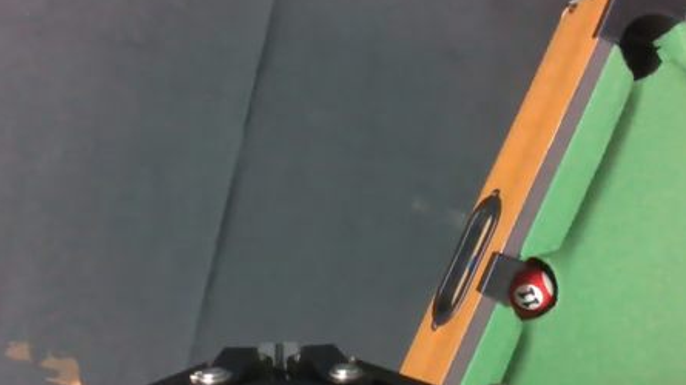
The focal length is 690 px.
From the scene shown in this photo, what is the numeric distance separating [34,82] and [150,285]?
14.0 centimetres

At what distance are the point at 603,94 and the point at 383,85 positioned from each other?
4.97 inches

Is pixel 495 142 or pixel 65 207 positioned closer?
pixel 65 207

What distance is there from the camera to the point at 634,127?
1.302 feet

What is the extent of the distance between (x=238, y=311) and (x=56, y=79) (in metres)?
0.178

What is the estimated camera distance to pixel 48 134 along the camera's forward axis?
406 mm

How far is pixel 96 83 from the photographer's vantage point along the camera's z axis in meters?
0.409

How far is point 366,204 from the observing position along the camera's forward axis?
432mm

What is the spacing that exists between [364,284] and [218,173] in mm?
113

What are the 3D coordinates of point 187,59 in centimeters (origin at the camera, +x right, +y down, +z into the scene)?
(-9.5, -8.1, 41.7)

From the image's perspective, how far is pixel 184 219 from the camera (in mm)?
417

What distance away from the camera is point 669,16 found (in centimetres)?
38.0

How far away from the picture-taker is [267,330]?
42.4 cm

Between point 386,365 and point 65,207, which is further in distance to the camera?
point 386,365

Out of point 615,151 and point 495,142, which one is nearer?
point 615,151

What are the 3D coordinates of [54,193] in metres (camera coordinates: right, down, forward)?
(-0.172, 0.001, 0.406)

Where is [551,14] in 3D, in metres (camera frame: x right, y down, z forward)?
(0.131, -0.113, 0.449)

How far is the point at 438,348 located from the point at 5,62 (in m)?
0.302

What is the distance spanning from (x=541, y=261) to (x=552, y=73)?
4.39 inches

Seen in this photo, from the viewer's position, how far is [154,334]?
415mm

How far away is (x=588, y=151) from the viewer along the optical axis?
0.375 meters
